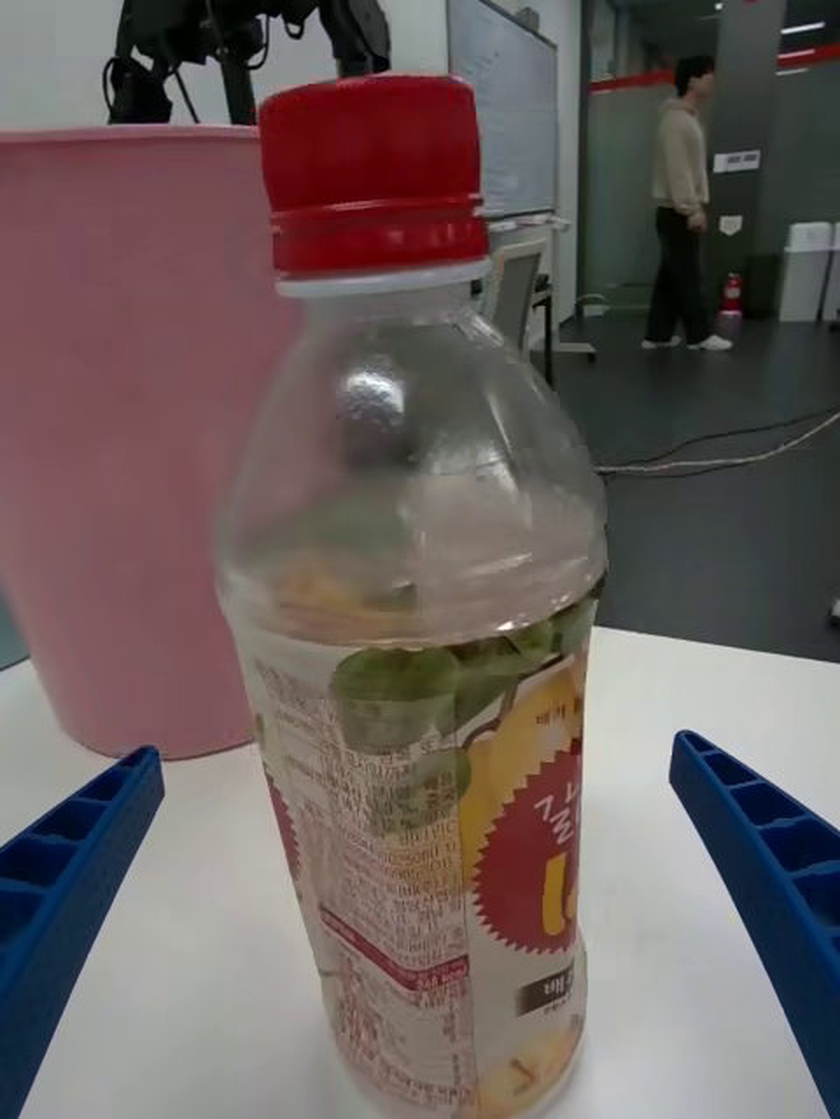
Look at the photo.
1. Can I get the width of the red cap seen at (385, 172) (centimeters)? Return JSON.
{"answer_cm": 2.9}
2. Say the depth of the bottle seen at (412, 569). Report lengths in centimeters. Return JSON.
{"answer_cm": 9.6}
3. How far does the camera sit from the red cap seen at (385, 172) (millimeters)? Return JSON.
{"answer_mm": 85}
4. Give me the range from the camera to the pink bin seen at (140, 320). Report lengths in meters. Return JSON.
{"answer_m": 0.205}
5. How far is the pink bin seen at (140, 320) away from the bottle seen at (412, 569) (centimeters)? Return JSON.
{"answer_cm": 15.6}
